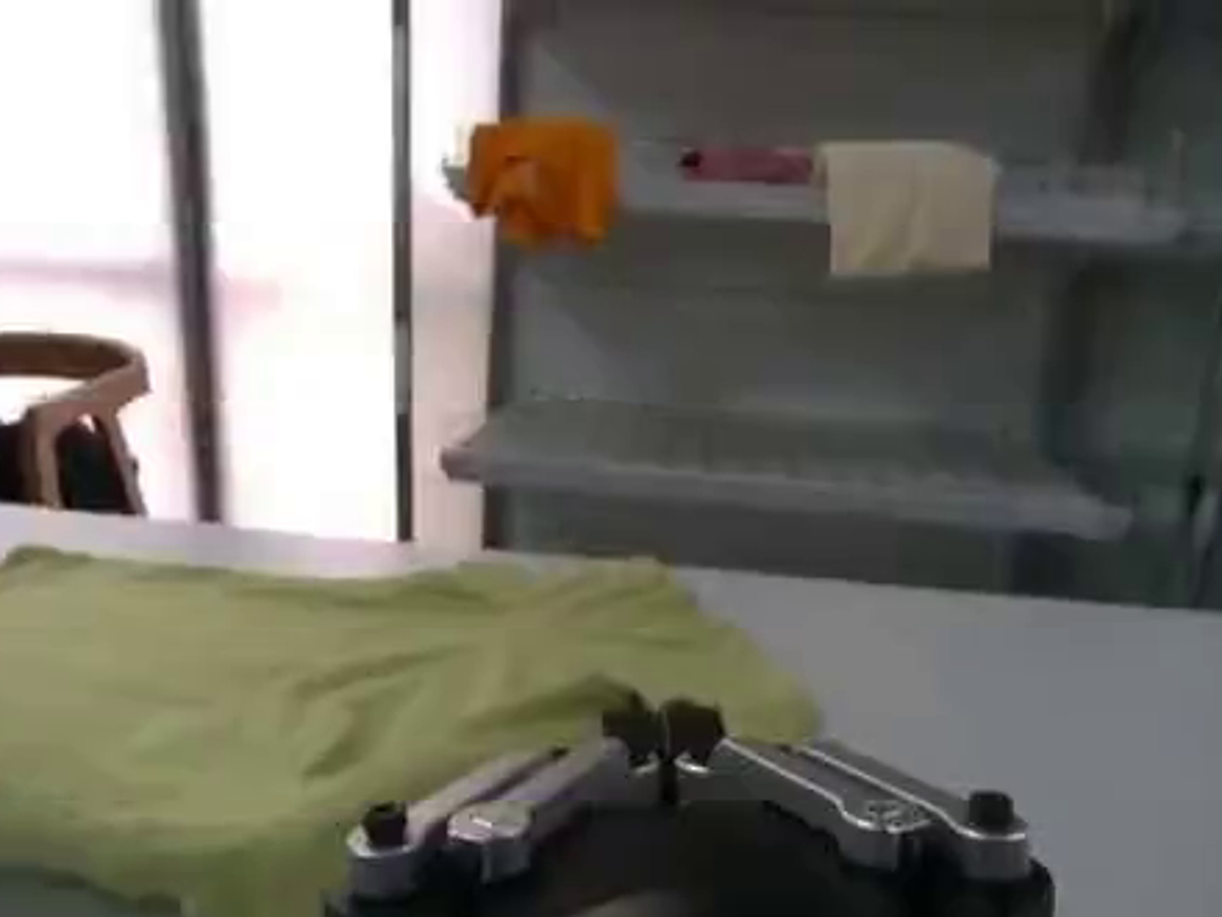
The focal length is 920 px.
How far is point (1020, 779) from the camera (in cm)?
43.5
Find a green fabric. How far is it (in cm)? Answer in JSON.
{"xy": [134, 726], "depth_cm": 42.9}
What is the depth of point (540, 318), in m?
1.53
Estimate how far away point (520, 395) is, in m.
1.57
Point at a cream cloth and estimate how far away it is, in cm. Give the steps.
Location: (912, 190)
Opposite edges: (829, 209), (992, 209)
Size in pixels = 992 − 829 = 163 px
True size ≈ 19.1 cm
Distance = focal length × true size / size in pixels = 920 × 19.1 / 163 = 107.8 cm
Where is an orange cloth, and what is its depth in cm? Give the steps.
Location: (542, 187)
Opposite edges: (470, 180), (615, 180)
Size in pixels = 615 − 470 = 145 px
True size ≈ 17.8 cm
Distance = focal length × true size / size in pixels = 920 × 17.8 / 145 = 112.9 cm
